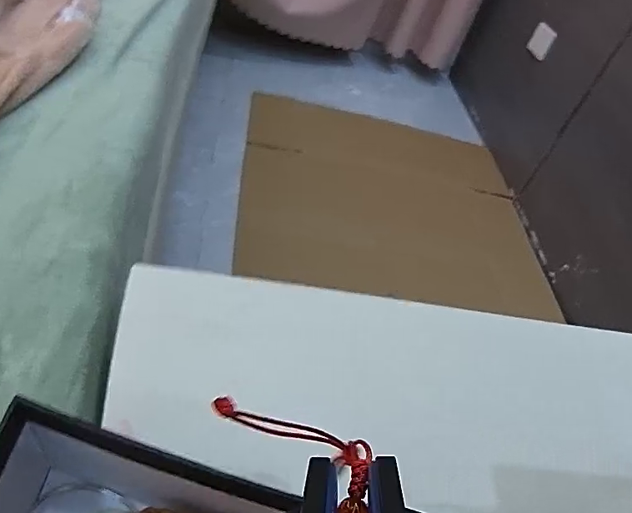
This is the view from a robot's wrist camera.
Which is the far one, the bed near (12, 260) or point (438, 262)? Point (438, 262)
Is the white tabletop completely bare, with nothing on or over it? No, it isn't bare.
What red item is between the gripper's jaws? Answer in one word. Cord
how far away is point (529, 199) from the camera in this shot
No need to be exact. About 1180mm
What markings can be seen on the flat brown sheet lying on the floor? It has short dark crease lines near its left and right edges.
